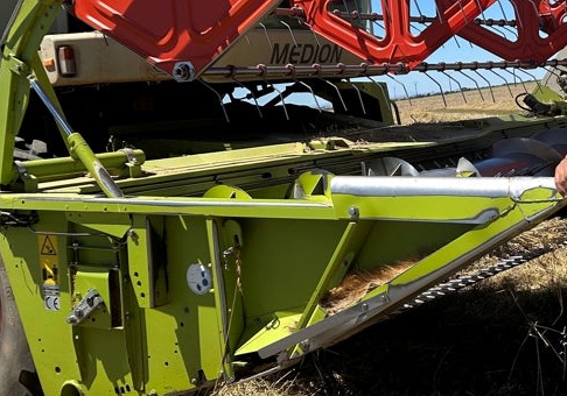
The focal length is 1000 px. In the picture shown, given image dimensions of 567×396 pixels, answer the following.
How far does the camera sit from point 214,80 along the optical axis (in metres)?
4.05

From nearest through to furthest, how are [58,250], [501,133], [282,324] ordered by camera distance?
[282,324] → [58,250] → [501,133]

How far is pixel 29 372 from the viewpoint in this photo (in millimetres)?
3651

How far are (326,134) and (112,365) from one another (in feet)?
6.80

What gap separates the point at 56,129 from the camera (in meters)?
4.71

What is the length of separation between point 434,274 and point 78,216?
133cm

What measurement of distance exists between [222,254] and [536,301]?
2435mm

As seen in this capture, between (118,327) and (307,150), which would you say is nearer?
(118,327)

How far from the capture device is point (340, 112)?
19.2 feet

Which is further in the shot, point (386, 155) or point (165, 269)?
point (386, 155)

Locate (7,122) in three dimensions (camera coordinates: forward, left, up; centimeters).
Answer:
(351, 94, 26)

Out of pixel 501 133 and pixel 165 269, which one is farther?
pixel 501 133

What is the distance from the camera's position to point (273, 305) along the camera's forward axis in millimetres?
2921

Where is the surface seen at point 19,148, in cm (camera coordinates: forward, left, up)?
(376, 96, 19)

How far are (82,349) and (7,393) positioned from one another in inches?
18.7

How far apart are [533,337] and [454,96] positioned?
130 cm

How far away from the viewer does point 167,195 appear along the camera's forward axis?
10.7 ft

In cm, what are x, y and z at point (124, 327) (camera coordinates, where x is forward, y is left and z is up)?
(325, 50, -41)

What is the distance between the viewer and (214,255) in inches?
116

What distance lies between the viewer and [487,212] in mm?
2411

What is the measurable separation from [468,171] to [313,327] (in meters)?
0.65

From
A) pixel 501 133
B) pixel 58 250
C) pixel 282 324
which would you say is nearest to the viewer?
pixel 282 324

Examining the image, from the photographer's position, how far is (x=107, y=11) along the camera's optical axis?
11.5ft
